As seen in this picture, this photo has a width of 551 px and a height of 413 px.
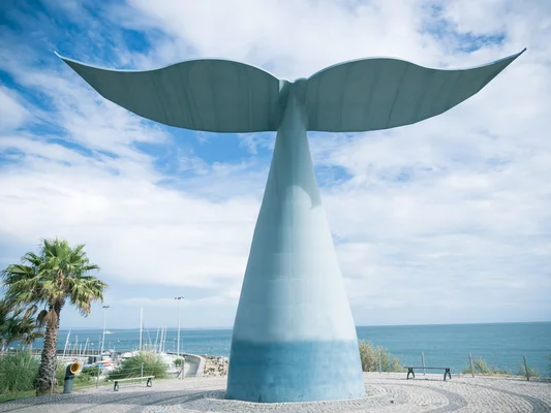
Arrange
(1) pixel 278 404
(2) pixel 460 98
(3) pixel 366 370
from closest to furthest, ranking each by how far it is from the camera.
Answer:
(1) pixel 278 404 → (2) pixel 460 98 → (3) pixel 366 370

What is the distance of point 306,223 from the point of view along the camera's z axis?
1149 centimetres

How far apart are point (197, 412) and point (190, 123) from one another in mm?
8156

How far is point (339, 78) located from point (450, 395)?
9625mm

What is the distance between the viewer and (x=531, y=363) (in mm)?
55514

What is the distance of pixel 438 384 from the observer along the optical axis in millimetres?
14728

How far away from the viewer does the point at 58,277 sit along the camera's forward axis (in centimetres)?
1558

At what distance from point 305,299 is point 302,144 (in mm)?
4523

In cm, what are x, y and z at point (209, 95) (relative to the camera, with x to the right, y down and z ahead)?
(-190, -321, 1198)

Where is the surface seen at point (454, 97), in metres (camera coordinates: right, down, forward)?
(5.16, -3.15, 11.76)

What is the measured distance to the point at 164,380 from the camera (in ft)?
67.0

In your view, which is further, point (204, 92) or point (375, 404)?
point (204, 92)

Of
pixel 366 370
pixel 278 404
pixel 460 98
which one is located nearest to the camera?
pixel 278 404

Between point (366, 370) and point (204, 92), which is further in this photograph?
point (366, 370)

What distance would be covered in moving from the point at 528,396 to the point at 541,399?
0.44m

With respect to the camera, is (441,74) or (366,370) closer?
(441,74)

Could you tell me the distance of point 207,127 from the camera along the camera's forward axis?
43.4ft

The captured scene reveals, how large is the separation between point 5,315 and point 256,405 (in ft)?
31.9

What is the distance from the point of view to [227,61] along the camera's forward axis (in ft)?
35.7

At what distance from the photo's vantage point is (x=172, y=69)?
1106cm

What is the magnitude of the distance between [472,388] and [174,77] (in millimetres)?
13298

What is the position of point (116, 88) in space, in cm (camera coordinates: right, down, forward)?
(-445, -332, 1172)

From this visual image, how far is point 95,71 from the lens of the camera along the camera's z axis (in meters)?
11.2
